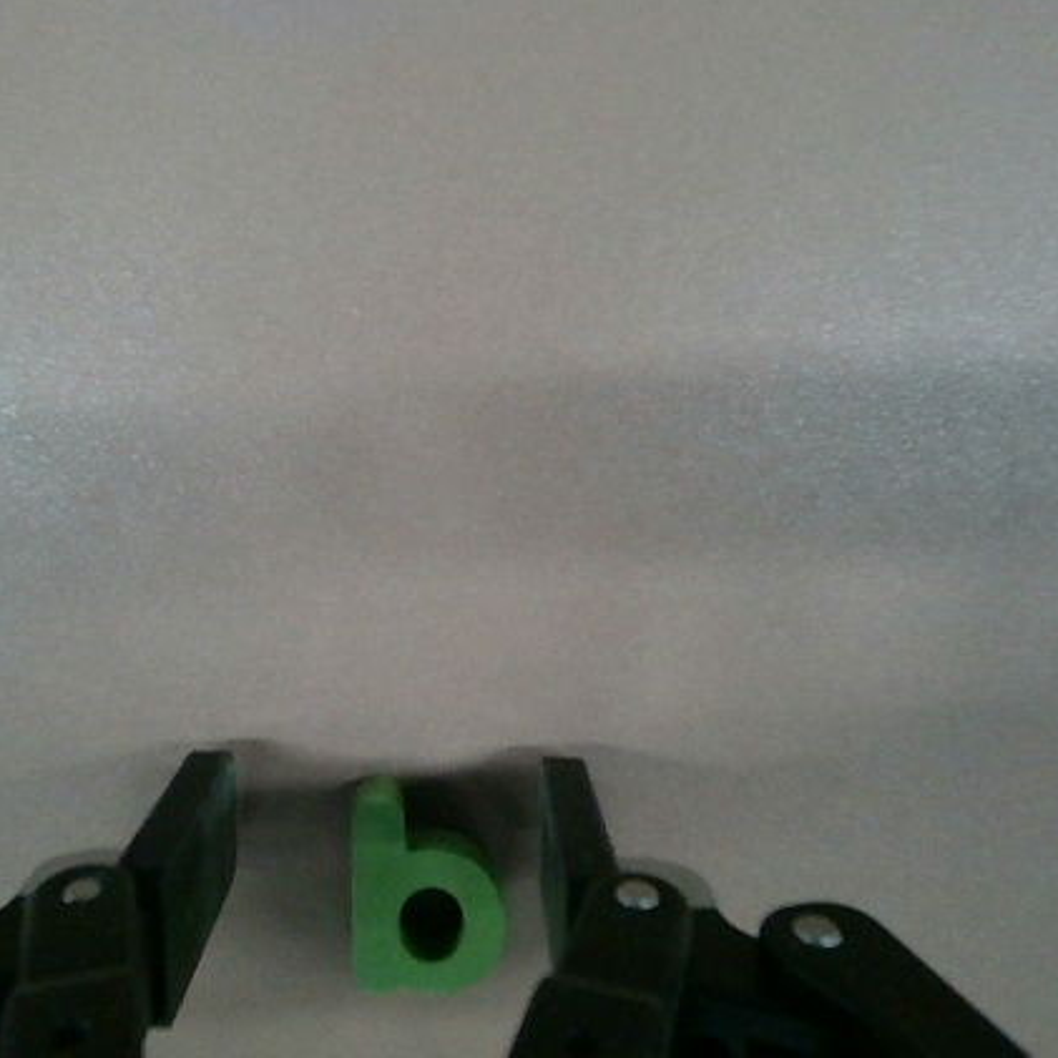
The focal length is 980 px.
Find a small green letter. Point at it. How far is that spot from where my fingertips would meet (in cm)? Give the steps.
Where the fingertips would meet: pixel (384, 833), depth ≈ 16.4 cm
Small green letter: pixel (428, 905), depth ≈ 15.8 cm
Forward = object depth - fingertip depth = 15.8 - 16.4 = -0.6 cm
Right of the fingertips ≈ 0.8 cm
Down from the fingertips ≈ 1.0 cm
Total distance = sqrt(forward^2 + right^2 + down^2) = sqrt((-0.6)^2 + 0.8^2 + 1.0^2) = 1.4 cm
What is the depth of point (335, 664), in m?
0.16
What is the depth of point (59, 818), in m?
0.16
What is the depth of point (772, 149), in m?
0.15
